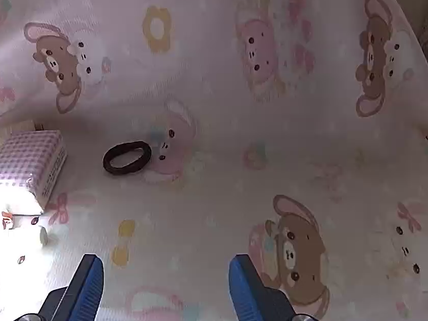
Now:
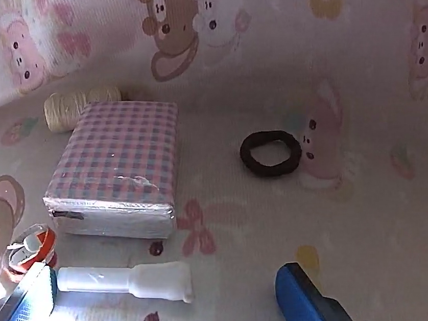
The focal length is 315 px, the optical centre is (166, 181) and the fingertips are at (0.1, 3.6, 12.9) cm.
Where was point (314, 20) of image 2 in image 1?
[152, 55]
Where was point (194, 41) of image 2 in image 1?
[79, 83]
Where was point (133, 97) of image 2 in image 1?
[42, 127]
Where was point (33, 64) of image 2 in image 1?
out of view
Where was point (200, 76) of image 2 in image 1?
[85, 108]
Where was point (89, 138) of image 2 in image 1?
[1, 157]
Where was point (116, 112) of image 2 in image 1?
[21, 139]
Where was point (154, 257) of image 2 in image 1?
[32, 226]
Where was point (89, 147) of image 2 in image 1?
out of view
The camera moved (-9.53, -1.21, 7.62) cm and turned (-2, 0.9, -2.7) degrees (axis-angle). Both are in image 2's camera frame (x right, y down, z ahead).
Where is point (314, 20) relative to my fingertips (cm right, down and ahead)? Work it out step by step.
In image 1: (152, 55)
Lens distortion: too large to triangulate
Estimated depth ~ 15.2 cm
Right of the camera ~ 8.7 cm
Down from the camera ~ -9.4 cm
From the fingertips = (right, down, depth) - fingertips = (8.7, -9.4, 15.2) - (0.1, 3.6, 12.9) = (8.6, -13.0, 2.3) cm
Between the fingers? no
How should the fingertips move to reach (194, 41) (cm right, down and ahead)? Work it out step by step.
In image 1: (79, 83)
Lens distortion: too large to triangulate
Estimated depth ~ 18.2 cm
Right of the camera ~ 1.8 cm
Down from the camera ~ -8.7 cm
From the fingertips = (right, down, depth) - fingertips = (1.8, -8.7, 18.2) - (0.1, 3.6, 12.9) = (1.7, -12.3, 5.3) cm
Between the fingers? no
